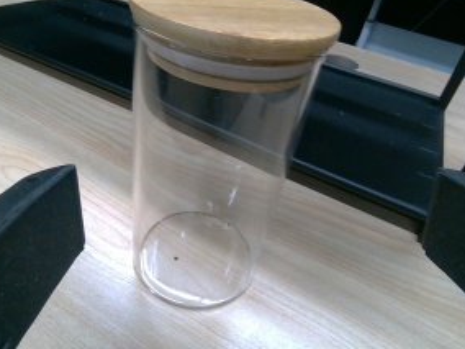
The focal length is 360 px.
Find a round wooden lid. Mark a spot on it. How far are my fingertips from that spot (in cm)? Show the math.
Where the fingertips would meet: at (248, 173), depth ≈ 11.2 cm
Round wooden lid: at (234, 20), depth ≈ 9.8 cm
Ahead = object depth − fingertip depth = 9.8 − 11.2 = -1.4 cm
Right of the fingertips ≈ -0.5 cm
Down from the fingertips ≈ -4.3 cm
Straight-line distance = √(ahead² + right² + down²) = √((-1.4)² + (-0.5)² + (-4.3)²) = 4.5 cm
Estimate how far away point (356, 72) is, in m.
0.38
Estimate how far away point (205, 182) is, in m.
0.12
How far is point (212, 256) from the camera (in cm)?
14.2
